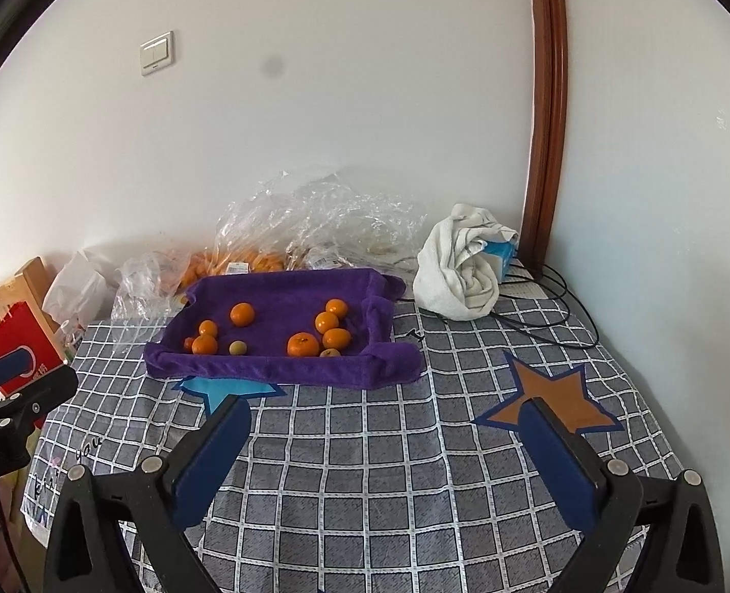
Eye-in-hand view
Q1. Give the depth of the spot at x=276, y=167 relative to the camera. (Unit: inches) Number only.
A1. 23.0

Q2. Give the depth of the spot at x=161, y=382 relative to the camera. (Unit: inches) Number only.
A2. 15.3

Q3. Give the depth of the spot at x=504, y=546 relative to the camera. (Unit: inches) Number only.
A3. 7.7

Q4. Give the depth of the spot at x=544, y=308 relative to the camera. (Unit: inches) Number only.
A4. 18.6

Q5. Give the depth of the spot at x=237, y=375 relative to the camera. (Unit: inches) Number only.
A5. 15.3

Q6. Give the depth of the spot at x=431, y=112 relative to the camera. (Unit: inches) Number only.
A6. 21.0

